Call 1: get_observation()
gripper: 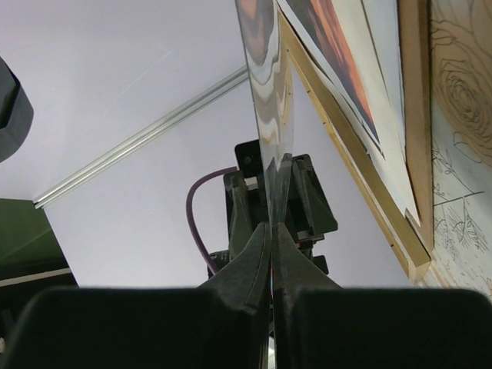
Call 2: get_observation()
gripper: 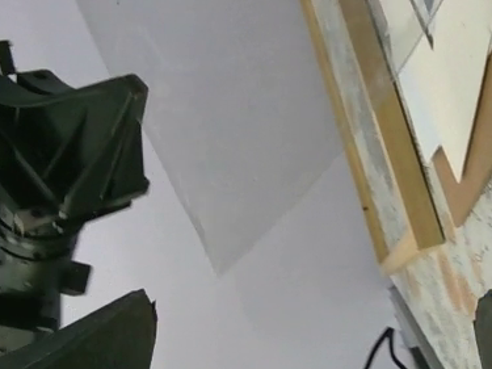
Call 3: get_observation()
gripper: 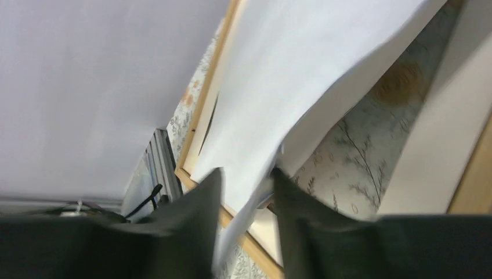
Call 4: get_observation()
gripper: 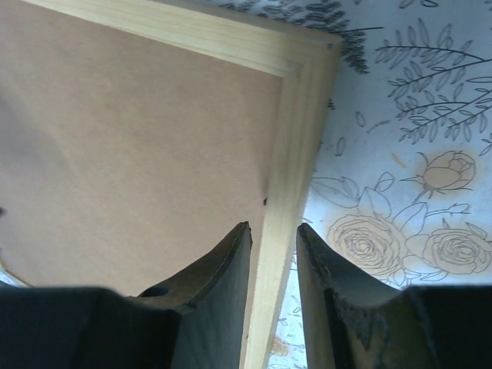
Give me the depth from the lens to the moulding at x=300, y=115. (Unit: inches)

5.2 inches

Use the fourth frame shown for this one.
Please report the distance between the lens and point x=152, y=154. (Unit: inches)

7.9 inches

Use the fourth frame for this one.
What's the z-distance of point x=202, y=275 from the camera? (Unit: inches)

3.4 inches

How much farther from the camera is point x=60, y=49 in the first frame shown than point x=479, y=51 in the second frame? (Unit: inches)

17.9 inches

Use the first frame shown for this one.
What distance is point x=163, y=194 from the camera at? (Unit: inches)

39.2 inches

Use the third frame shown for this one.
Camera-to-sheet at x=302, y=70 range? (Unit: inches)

11.6 inches

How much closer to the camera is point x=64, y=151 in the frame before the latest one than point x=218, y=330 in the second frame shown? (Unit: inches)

11.1 inches

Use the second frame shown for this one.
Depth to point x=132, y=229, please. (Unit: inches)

34.4 inches

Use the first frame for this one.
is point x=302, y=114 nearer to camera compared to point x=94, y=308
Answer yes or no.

No

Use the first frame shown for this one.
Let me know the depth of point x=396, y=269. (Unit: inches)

31.0 inches

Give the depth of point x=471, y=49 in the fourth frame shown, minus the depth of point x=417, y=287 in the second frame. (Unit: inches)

-15.1 inches

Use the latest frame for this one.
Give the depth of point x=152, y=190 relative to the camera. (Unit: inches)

8.6 inches

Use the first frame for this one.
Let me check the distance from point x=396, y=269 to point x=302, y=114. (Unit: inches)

18.3 inches

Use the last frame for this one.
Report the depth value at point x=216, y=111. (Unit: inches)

6.2 inches

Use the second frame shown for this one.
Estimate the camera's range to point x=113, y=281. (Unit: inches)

34.8 inches

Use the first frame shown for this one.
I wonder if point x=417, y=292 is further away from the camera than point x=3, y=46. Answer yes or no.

No

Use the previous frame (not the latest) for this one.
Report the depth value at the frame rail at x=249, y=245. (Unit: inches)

11.2 inches

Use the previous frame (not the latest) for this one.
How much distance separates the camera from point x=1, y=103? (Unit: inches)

19.0 inches

